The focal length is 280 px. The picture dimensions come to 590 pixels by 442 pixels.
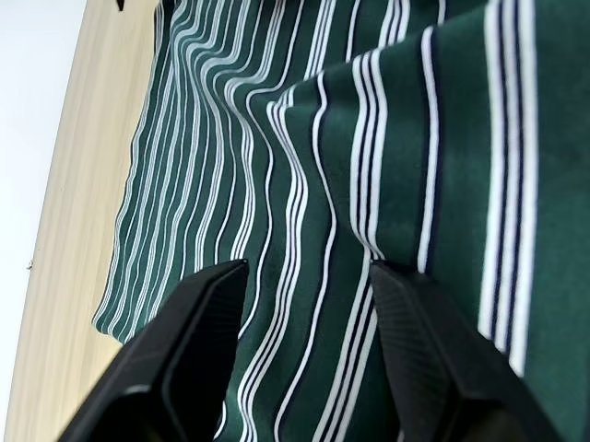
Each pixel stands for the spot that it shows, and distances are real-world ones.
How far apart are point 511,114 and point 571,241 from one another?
0.118 ft

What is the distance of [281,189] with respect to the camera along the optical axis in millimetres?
124

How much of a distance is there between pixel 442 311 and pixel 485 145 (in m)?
0.05

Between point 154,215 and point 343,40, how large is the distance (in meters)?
0.19

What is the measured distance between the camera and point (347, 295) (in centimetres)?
10.0

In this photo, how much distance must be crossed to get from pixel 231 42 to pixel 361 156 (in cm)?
14.3

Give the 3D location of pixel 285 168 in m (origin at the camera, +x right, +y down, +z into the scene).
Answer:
(-0.006, -0.031, 0.121)

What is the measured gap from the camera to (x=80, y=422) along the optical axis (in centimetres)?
4.7

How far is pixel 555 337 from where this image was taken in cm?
6.8

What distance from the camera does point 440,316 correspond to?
62 mm

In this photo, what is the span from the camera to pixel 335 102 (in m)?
0.10

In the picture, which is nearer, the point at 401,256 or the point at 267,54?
the point at 401,256

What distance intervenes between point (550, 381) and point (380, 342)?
0.04 meters

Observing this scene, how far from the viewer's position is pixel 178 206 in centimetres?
20.8

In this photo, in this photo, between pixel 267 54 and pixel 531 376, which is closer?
pixel 531 376

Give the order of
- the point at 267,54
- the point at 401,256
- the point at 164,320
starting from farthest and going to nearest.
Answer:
the point at 267,54
the point at 401,256
the point at 164,320

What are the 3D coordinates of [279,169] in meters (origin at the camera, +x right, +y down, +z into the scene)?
(-0.009, -0.031, 0.125)

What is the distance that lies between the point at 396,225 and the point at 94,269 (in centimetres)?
33.4

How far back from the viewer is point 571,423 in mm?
64

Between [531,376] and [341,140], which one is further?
[341,140]

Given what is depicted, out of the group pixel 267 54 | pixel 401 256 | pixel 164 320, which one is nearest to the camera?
pixel 164 320

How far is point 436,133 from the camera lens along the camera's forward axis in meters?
0.08

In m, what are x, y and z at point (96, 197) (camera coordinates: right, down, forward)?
(-0.249, -0.051, 0.344)
